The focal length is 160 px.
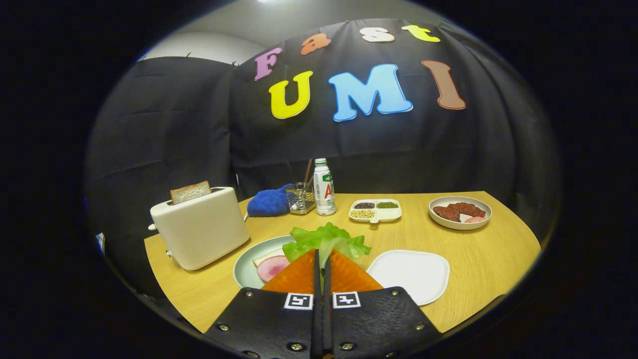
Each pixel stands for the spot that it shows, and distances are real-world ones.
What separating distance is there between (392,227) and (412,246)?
4.04 inches

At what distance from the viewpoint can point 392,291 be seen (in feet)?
0.20

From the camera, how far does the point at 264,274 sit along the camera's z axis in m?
0.23

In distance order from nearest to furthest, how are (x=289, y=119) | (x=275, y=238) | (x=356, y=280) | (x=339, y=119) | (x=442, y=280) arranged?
(x=356, y=280)
(x=442, y=280)
(x=275, y=238)
(x=339, y=119)
(x=289, y=119)

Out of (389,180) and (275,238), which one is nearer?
(275,238)

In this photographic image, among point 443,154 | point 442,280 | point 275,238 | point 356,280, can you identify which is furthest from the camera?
point 443,154

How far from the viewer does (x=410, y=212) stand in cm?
45.4

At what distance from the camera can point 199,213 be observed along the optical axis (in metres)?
0.26

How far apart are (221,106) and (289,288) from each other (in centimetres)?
134.1

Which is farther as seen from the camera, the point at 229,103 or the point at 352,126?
the point at 229,103

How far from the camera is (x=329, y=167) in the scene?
736 millimetres

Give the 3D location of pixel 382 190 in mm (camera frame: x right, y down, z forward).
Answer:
(252, 22, 671)

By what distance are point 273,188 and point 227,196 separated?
60.6 cm

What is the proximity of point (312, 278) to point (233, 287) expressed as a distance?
242 mm

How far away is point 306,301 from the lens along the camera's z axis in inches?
2.37

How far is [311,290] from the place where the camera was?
0.08 m

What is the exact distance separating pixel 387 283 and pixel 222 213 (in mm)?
359

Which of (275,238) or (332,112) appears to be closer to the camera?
(275,238)

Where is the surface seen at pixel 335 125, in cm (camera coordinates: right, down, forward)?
(5.4, -30.6, 67.6)

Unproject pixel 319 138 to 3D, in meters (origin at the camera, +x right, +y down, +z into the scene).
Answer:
(-0.019, -0.253, 0.725)

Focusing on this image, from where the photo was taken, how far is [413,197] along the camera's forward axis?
1.876 feet

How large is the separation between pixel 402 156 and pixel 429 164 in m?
0.12

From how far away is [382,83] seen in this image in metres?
0.53
